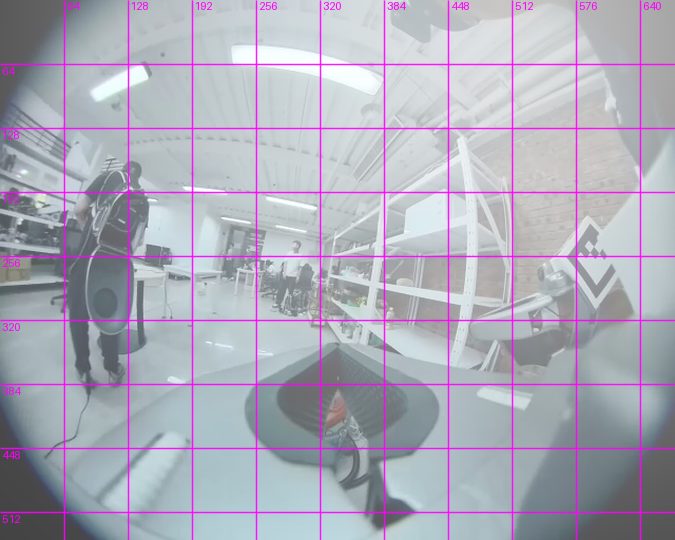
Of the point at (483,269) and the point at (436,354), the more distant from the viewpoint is the point at (483,269).
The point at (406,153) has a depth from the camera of 1.55 m.
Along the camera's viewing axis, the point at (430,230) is 0.94 m out.
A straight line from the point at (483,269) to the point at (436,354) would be 0.82 m long.
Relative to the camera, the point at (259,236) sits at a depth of 4.96 m.
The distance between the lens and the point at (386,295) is 2.33 m.
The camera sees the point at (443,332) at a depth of 1.32 m.
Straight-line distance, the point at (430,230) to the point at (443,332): 1.05 m.
